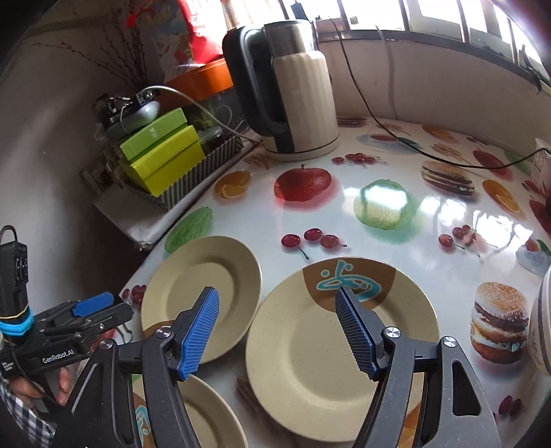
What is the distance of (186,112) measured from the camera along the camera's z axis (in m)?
0.409

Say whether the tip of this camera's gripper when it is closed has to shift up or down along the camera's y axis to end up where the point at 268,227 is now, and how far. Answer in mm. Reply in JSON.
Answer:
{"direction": "up", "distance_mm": 44}

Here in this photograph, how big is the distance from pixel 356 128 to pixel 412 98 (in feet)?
0.548

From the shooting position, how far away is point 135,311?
0.223m

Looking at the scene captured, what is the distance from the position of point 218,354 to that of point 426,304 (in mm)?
169

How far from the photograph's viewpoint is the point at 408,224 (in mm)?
200

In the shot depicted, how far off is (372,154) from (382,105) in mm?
204

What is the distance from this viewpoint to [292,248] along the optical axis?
224 millimetres

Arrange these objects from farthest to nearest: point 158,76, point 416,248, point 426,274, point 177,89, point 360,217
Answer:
point 158,76 → point 177,89 → point 360,217 → point 416,248 → point 426,274

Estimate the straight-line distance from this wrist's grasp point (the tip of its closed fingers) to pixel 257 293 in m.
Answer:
0.053

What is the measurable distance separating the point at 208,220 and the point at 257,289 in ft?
0.509

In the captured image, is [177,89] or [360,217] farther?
[177,89]

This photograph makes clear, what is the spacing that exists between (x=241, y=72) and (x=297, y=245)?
21.5 centimetres

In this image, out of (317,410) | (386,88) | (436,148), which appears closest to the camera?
(317,410)

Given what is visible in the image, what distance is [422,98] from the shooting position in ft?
1.010

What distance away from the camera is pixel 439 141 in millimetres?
291

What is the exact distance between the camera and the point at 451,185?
216 mm

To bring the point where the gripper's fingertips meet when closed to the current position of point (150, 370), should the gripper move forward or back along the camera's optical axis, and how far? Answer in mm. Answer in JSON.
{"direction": "back", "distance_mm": 79}

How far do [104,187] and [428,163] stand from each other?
1087mm

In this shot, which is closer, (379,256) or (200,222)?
(379,256)

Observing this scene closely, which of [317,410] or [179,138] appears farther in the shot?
[179,138]

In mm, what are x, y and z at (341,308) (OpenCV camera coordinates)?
(35, 39, 102)

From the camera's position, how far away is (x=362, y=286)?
0.526ft

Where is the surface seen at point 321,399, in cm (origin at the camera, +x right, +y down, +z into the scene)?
(3.3, 11.8, 11.5)

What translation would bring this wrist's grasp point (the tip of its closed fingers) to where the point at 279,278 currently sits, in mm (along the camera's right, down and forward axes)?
(3, 7, 75)

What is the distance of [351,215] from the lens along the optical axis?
231mm

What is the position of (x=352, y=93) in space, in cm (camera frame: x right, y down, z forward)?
(18.4, -33.3, 39.6)
